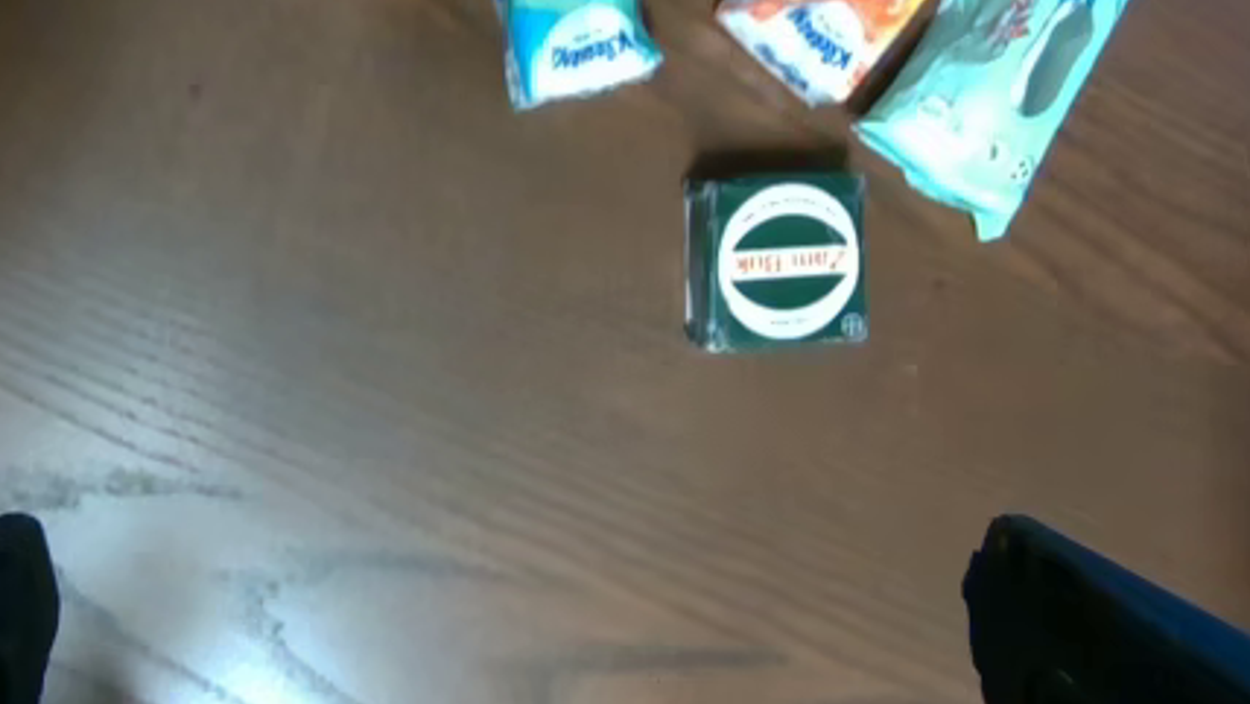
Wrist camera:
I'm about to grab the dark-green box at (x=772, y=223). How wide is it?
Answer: 6 centimeters
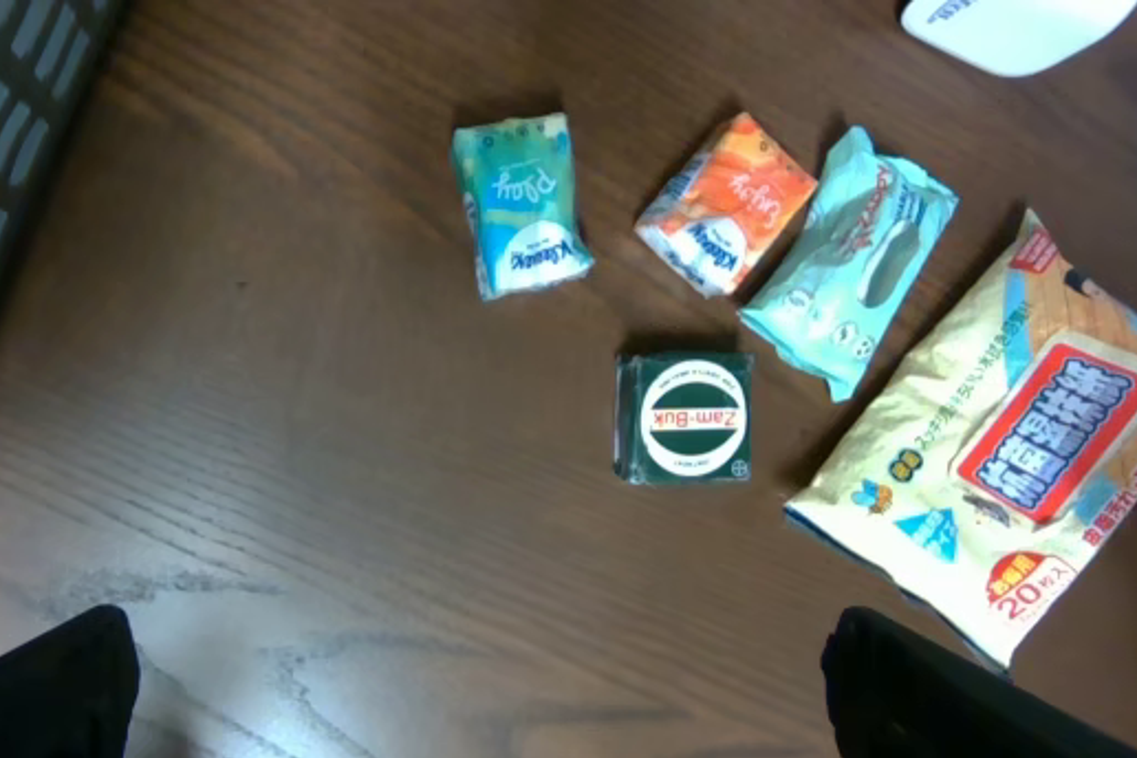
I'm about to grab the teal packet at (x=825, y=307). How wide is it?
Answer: 6 centimeters
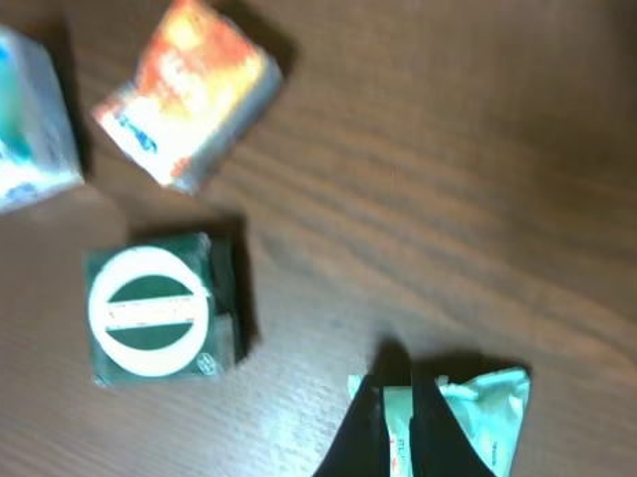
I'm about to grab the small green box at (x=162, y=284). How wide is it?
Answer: 7 centimeters
